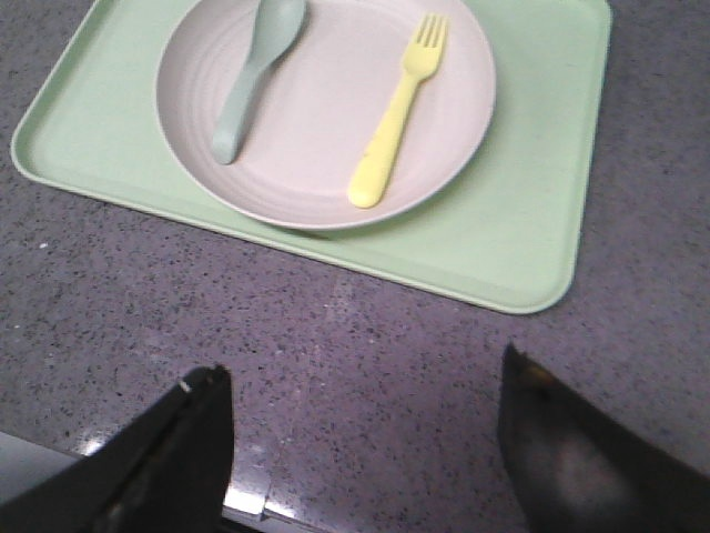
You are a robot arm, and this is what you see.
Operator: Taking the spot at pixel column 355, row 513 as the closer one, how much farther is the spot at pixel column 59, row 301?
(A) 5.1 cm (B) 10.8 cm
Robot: A
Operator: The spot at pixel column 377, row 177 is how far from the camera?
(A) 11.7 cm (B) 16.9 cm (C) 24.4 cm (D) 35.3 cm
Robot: D
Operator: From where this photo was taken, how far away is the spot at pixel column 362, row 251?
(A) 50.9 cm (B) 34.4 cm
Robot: B
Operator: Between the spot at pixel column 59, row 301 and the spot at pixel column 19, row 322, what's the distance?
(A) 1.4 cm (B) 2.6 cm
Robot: B
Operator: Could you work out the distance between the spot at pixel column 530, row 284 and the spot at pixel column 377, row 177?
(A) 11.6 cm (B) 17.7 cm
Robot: A
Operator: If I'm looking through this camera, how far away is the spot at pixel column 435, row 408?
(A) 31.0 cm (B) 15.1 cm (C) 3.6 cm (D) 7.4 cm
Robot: A
